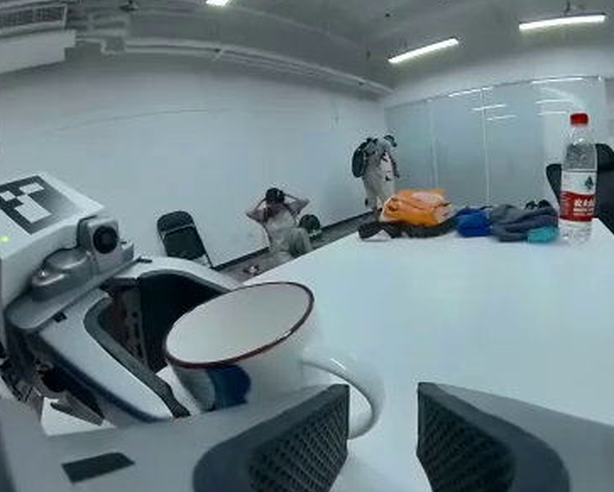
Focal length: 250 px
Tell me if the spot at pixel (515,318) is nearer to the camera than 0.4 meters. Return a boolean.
True
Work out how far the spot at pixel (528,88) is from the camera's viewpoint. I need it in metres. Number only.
2.99
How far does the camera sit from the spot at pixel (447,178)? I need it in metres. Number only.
4.61
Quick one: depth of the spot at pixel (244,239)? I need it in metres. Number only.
3.97
